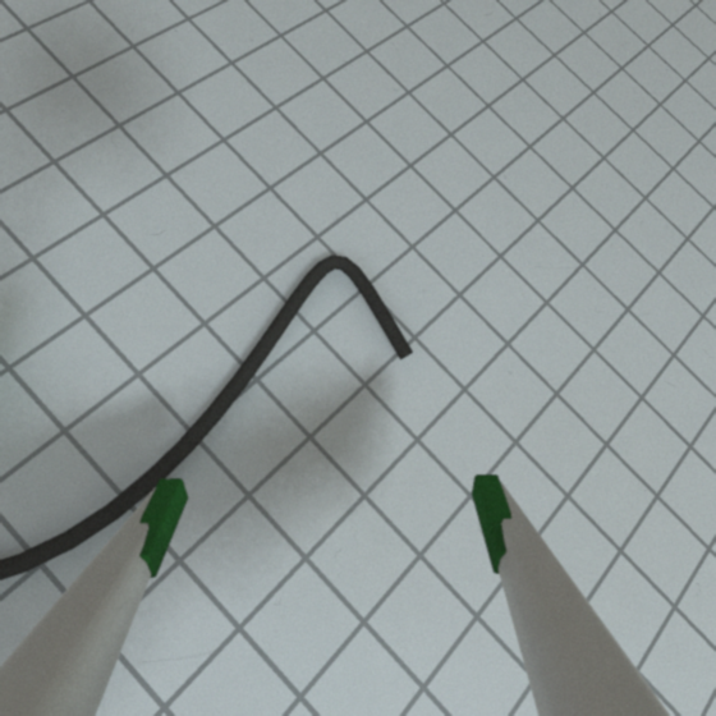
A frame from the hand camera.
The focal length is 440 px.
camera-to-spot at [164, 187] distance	19.8 cm
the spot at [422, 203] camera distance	22.2 cm
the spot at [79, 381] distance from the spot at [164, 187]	9.2 cm
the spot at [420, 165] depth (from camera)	22.7 cm
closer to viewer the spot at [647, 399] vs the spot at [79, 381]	The spot at [79, 381]
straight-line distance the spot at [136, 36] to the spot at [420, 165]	15.2 cm
